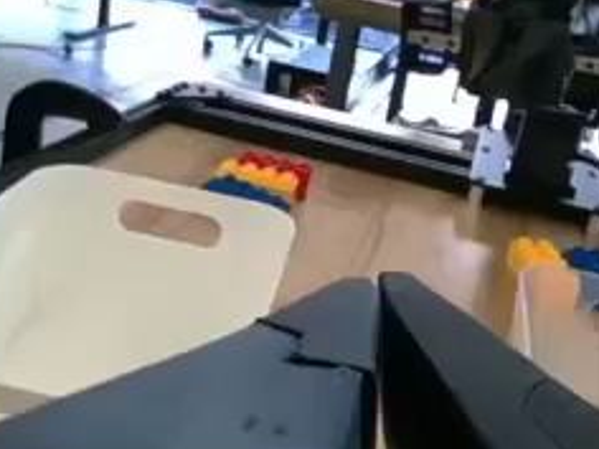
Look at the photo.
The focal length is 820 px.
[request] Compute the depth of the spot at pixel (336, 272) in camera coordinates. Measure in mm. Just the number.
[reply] 576
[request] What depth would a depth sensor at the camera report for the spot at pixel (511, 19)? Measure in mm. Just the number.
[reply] 574
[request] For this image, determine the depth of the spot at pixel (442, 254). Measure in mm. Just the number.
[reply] 637
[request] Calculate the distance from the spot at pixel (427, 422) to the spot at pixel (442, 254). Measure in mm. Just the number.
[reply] 566
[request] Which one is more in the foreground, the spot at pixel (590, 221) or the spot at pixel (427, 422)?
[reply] spot at pixel (427, 422)
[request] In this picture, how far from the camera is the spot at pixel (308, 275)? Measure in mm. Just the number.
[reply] 564
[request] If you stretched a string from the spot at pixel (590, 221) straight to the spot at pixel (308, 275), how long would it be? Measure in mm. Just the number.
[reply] 306
